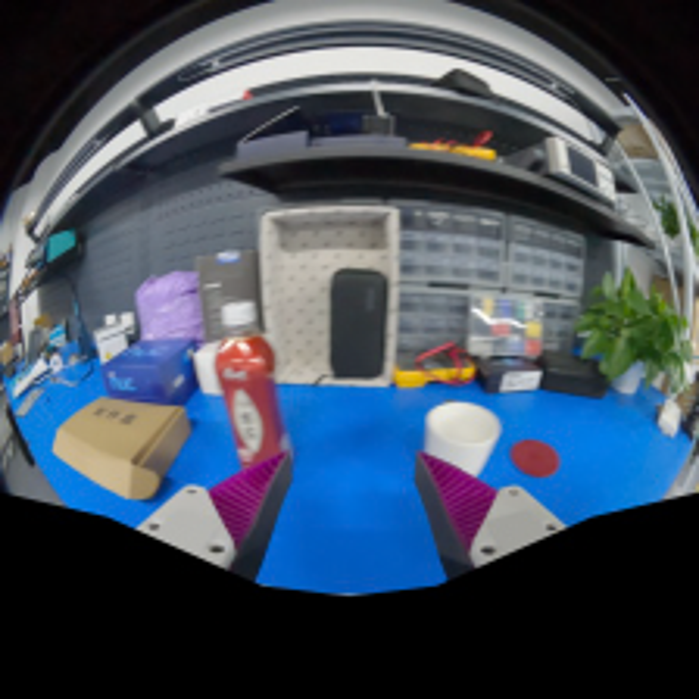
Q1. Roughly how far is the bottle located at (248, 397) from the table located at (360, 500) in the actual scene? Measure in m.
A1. Best guess: 0.174 m.

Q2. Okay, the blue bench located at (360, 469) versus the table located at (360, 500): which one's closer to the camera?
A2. The table is the nearer one.

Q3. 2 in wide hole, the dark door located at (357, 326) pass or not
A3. no

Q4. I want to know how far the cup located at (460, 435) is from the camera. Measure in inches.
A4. Maybe 12.5 in.

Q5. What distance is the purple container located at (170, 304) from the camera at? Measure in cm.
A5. 54.9 cm from the camera.

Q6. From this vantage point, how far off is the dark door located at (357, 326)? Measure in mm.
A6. 514 mm or so.

